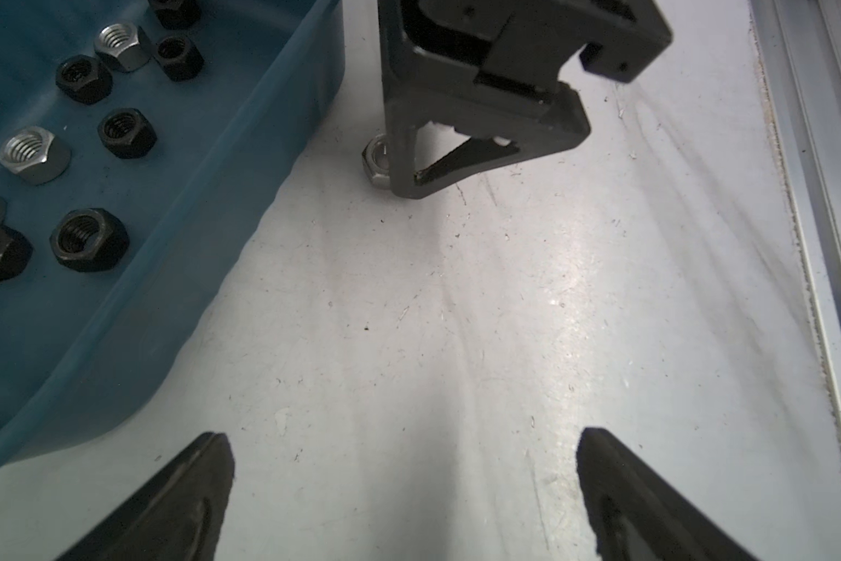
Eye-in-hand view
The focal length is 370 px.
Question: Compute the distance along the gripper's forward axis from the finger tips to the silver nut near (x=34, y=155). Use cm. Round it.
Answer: 10 cm

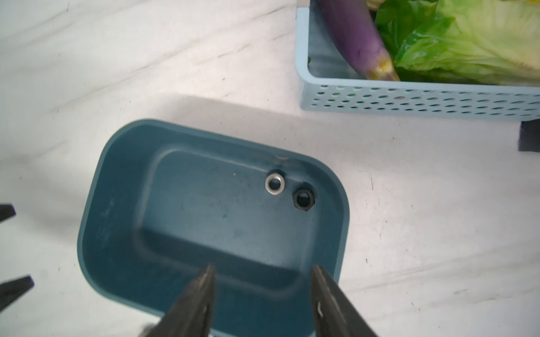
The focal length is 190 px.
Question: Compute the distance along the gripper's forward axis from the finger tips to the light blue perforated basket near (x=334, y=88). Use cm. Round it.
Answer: 12 cm

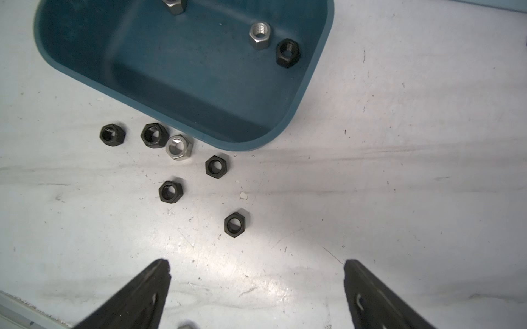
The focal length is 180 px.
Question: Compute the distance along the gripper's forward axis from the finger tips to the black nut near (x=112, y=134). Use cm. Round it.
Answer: 14 cm

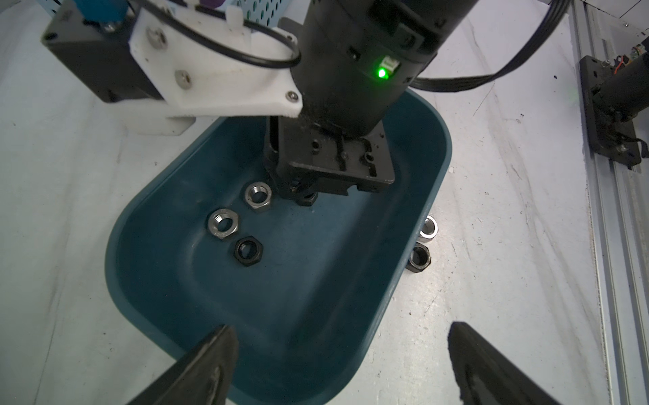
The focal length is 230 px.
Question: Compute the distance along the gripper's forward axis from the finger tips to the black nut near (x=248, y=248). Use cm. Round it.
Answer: 9 cm

